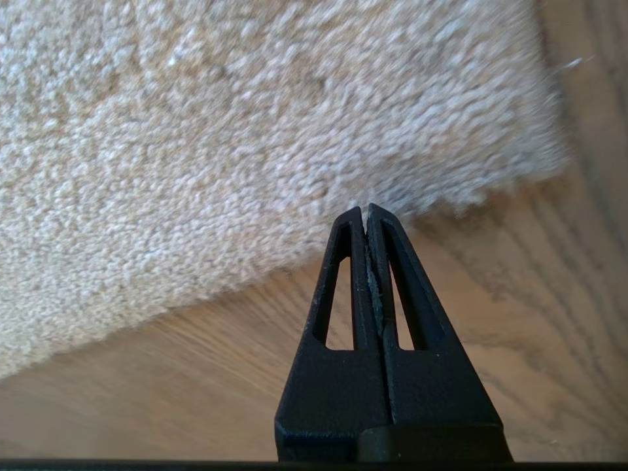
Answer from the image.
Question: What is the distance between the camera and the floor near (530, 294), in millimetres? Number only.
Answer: 193

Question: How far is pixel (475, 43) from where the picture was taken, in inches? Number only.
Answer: 4

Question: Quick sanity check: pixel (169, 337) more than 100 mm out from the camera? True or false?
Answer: true

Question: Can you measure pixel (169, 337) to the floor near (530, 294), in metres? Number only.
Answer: 0.19

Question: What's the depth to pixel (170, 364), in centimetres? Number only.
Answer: 26

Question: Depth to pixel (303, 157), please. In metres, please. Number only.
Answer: 0.14

